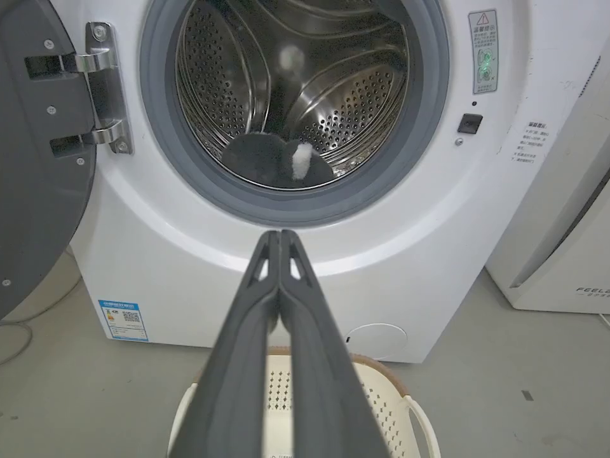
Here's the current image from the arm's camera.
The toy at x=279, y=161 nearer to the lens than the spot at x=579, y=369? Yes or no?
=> Yes.
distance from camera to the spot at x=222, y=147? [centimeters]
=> Approx. 49.2 centimeters.
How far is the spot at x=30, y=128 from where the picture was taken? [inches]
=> Approx. 10.4 inches.
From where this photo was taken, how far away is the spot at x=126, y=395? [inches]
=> Approx. 20.5 inches.
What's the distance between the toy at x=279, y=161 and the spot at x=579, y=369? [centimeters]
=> Approx. 79.1 centimeters.
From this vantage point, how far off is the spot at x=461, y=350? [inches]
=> Approx. 27.5 inches.
